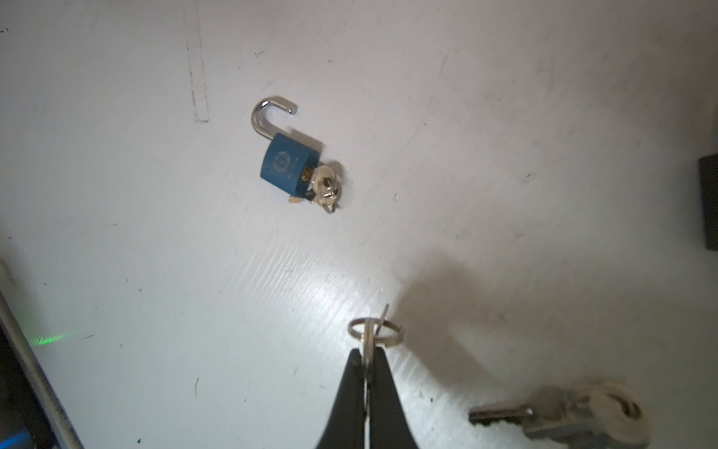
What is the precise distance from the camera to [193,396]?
0.158 m

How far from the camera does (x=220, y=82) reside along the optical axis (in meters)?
0.156

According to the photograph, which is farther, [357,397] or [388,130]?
[388,130]

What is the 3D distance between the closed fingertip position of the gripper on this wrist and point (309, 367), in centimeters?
5.2

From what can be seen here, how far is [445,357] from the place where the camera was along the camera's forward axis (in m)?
0.110

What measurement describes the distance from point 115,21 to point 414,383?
314 millimetres

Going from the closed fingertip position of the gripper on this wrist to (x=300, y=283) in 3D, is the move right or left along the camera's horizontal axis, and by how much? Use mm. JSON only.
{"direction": "left", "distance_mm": 35}

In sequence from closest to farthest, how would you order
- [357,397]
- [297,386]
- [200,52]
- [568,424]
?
[357,397], [568,424], [297,386], [200,52]

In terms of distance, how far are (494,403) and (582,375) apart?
0.111 ft

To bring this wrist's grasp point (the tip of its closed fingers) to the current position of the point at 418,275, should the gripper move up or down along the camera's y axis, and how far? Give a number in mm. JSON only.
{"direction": "up", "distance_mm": 26}

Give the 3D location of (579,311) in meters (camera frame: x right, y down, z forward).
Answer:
(0.079, 0.033, 0.094)

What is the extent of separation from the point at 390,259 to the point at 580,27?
0.373ft

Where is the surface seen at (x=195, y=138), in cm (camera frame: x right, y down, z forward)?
(-11.2, -4.8, 16.2)

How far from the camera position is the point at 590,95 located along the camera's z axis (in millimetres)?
94

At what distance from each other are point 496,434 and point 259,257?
136 millimetres

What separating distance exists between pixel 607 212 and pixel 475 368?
2.97 inches

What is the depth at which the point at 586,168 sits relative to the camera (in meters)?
0.094

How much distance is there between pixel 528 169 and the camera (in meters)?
0.100

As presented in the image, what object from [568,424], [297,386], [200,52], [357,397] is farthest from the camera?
[200,52]

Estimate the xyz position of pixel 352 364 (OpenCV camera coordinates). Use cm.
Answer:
(-0.5, 4.4, 8.2)

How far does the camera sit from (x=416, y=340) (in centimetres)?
11.4

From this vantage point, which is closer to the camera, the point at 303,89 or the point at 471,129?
the point at 471,129

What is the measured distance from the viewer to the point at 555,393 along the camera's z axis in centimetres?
9.5

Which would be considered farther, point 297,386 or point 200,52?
point 200,52

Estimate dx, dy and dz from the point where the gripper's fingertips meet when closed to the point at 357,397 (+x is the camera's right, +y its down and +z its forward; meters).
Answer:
(-0.002, -0.004, -0.025)

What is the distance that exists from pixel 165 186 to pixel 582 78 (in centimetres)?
23.4

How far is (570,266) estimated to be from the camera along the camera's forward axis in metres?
0.095
